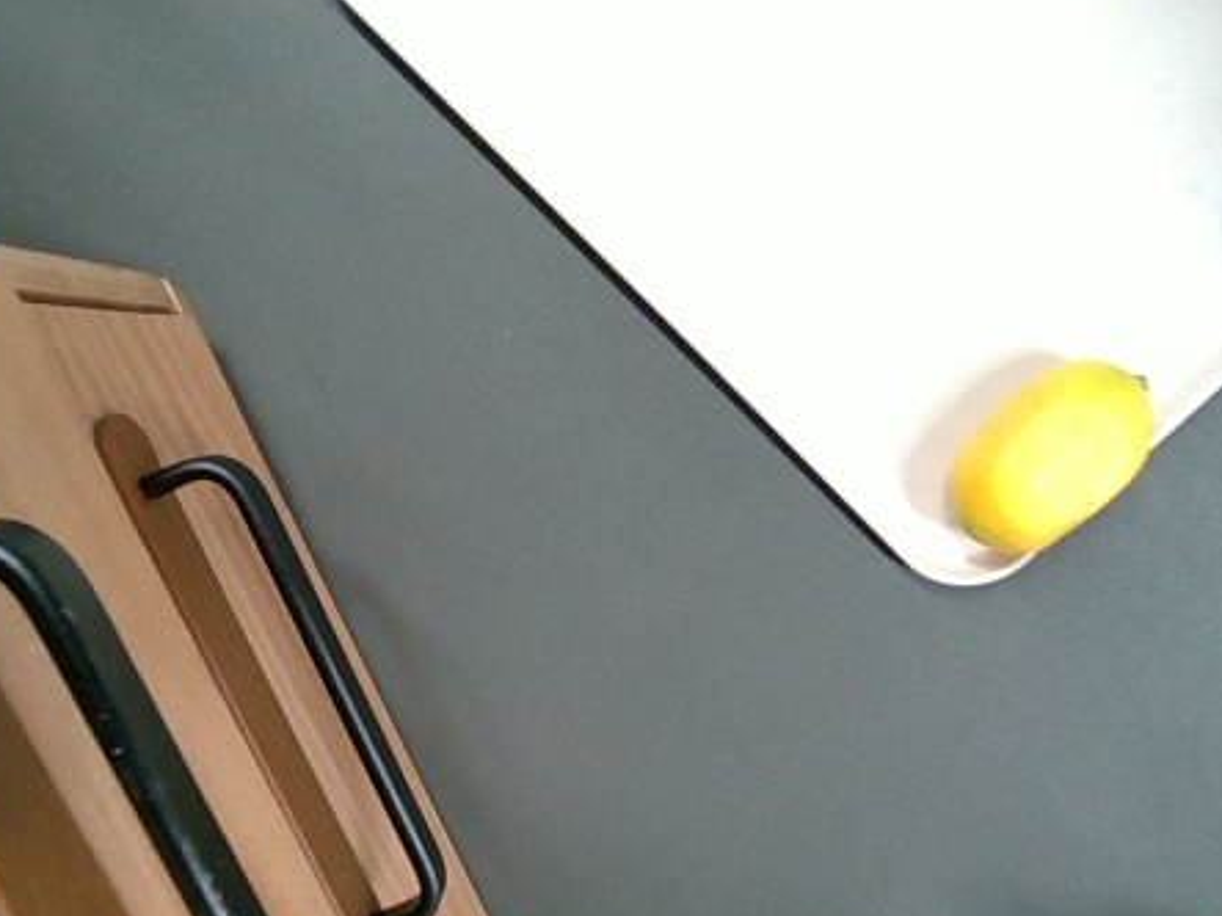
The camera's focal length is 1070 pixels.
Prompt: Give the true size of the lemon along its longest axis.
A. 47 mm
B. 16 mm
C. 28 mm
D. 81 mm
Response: D.

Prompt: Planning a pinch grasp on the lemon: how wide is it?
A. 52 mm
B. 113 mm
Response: A.

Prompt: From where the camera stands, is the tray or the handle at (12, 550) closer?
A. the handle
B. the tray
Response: A.

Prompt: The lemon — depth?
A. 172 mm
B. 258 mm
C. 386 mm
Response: C.

